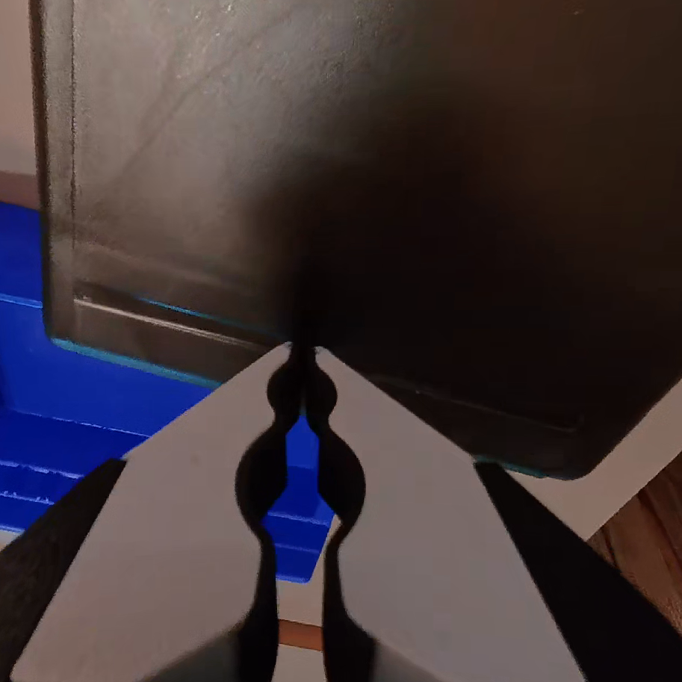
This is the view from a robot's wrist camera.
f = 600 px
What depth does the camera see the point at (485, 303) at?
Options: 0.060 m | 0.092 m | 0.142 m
0.142 m

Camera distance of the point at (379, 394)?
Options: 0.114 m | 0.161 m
0.114 m

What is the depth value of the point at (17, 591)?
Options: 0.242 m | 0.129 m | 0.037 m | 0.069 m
0.069 m

